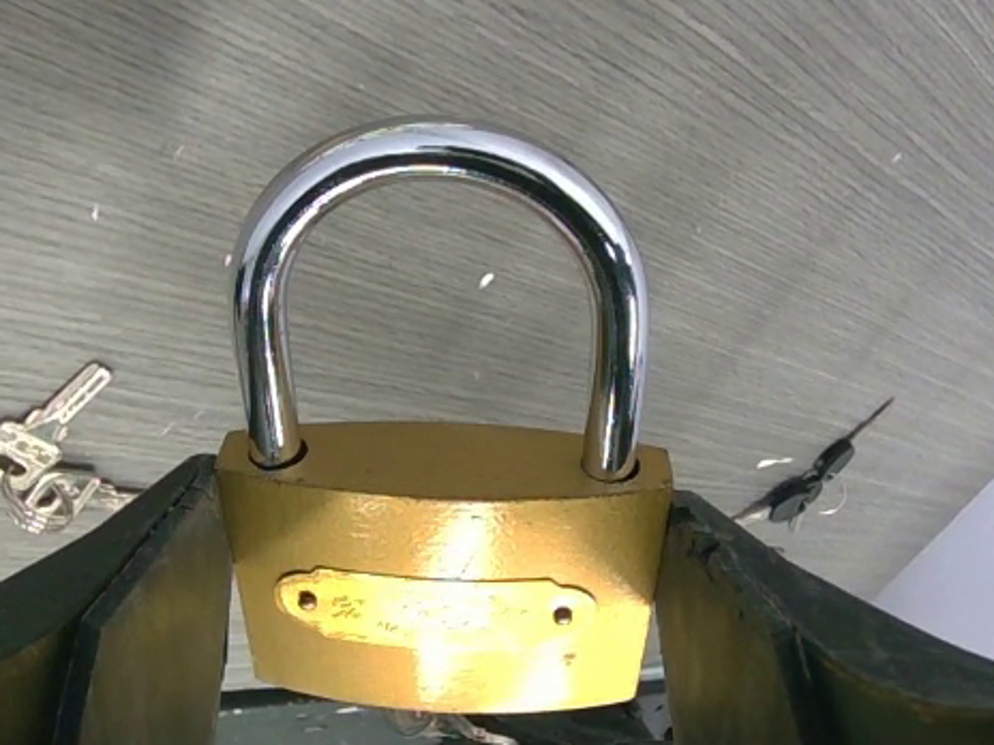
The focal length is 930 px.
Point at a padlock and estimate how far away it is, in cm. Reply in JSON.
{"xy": [442, 540], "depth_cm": 13.2}
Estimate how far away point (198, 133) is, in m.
0.207
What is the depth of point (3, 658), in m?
0.073
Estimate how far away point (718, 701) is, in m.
0.108
